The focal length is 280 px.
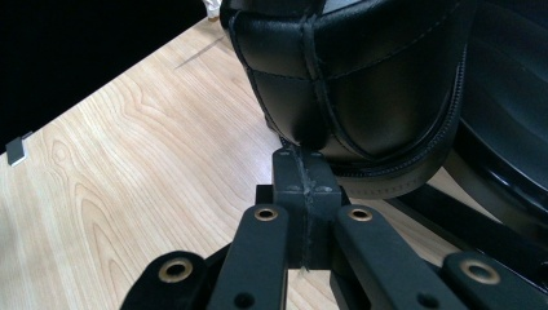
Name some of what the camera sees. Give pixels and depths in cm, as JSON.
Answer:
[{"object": "black leather shoe", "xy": [349, 83], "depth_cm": 9.3}]

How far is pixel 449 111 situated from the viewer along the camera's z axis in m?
0.116

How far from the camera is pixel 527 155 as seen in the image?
0.406 feet

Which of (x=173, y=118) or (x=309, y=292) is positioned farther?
(x=173, y=118)

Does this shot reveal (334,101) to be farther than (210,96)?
No

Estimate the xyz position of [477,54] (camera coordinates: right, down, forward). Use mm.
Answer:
(116, -57, 157)

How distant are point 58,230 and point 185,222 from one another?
146 mm

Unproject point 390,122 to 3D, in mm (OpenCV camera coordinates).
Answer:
(45, -13, 106)

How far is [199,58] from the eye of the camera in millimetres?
402

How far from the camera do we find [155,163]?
313mm

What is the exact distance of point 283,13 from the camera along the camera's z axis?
88 millimetres

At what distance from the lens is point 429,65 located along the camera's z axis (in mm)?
90

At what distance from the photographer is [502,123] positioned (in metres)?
0.135

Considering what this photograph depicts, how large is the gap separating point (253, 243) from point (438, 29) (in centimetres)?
8.1

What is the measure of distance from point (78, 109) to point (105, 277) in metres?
0.265

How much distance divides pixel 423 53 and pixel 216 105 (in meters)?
0.282

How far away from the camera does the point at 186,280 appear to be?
0.179 feet

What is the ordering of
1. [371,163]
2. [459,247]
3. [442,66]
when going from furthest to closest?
1. [459,247]
2. [371,163]
3. [442,66]
